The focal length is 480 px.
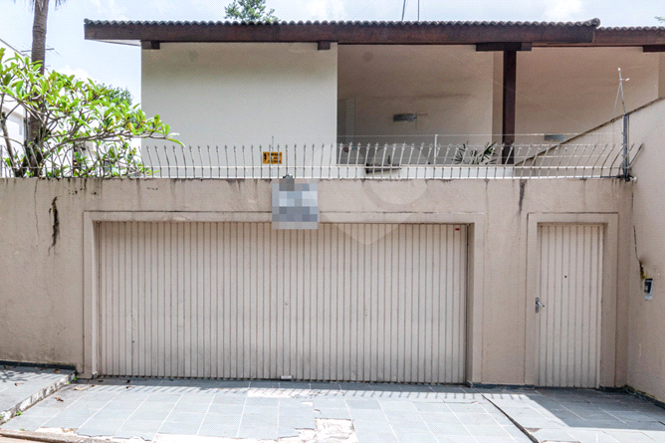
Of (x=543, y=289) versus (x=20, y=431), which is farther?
(x=543, y=289)

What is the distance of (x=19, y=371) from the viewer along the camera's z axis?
635 cm

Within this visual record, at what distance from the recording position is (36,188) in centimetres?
643

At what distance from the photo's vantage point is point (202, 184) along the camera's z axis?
6226 mm

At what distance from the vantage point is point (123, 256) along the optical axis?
6.50 meters

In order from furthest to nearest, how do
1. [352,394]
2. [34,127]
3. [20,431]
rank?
1. [34,127]
2. [352,394]
3. [20,431]

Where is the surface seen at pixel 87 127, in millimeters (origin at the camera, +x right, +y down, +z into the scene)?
(-3159, -1227, 6486)

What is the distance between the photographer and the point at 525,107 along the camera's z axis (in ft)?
35.8

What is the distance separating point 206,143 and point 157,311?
3.20 m

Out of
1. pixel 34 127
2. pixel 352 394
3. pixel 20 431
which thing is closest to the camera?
pixel 20 431

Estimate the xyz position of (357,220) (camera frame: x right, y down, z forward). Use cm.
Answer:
(33, -2, 607)

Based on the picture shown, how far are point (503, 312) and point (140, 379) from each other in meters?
4.61

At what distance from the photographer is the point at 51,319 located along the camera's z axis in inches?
254

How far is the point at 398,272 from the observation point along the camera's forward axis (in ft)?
20.6

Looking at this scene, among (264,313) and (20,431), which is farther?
(264,313)

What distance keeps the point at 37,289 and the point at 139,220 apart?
154 centimetres

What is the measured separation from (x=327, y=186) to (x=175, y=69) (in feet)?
13.8

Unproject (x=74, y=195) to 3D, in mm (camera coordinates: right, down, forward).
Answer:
(-3227, -341, 6357)

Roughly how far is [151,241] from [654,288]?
6.23 m

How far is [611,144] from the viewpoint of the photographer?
638cm

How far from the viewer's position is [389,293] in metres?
6.30

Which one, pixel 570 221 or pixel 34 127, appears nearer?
pixel 570 221

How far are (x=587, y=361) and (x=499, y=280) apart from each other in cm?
160
